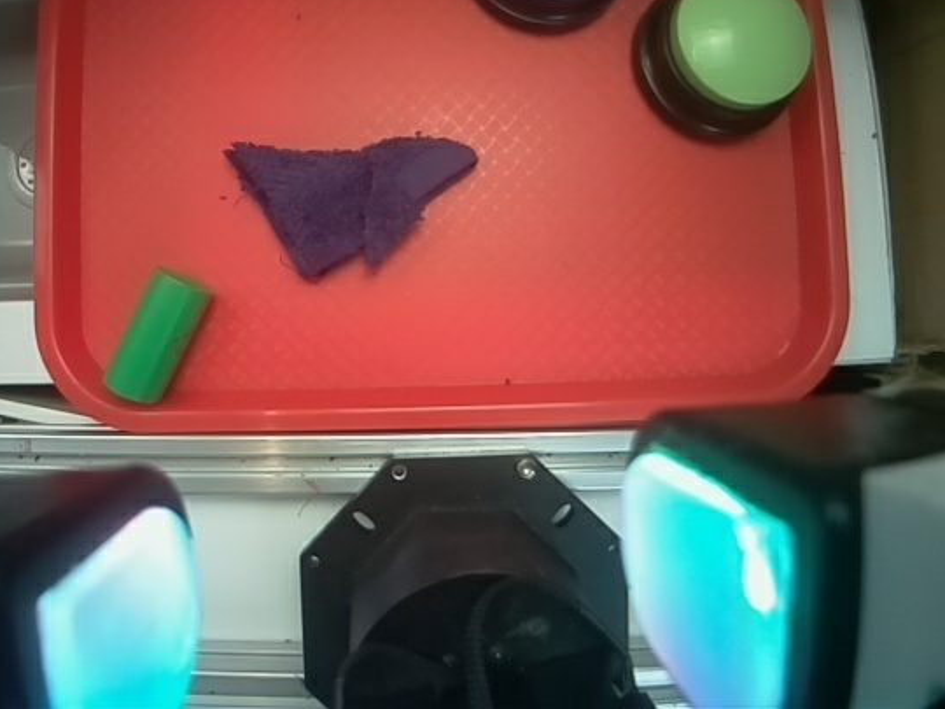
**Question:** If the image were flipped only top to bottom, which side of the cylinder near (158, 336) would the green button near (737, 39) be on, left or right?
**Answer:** Right.

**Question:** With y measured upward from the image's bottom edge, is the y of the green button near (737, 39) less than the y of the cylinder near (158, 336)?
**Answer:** No.

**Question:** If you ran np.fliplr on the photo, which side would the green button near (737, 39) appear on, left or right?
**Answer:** Left.

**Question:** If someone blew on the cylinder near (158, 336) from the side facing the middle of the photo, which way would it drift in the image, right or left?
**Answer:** Left.

